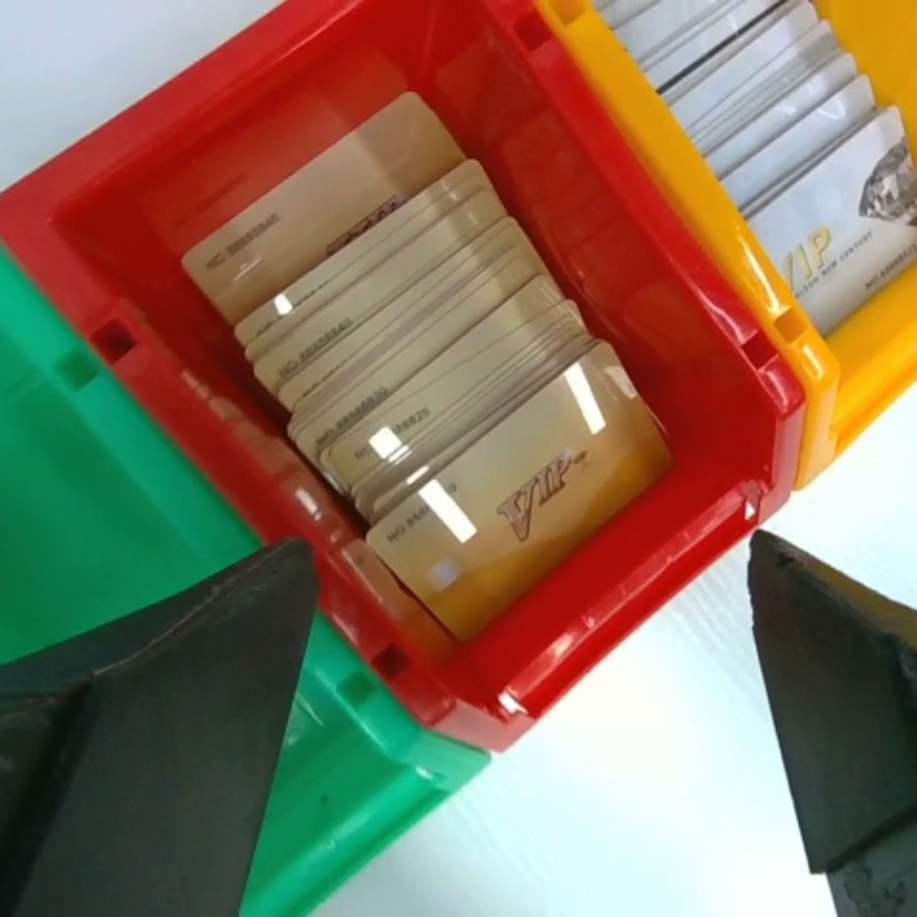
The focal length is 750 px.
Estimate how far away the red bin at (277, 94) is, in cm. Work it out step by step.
Real size ~ 17.5 cm
Opposite edges: (209, 56), (676, 591)
Size in pixels = sqrt((676 - 209)**2 + (591 - 56)**2) = 710 px
Distance from the camera = focal length * real size / size in pixels = 750 * 17.5 / 710 = 18.5 cm
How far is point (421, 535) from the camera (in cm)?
22.1
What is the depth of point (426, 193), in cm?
21.6
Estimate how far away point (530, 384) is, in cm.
22.5
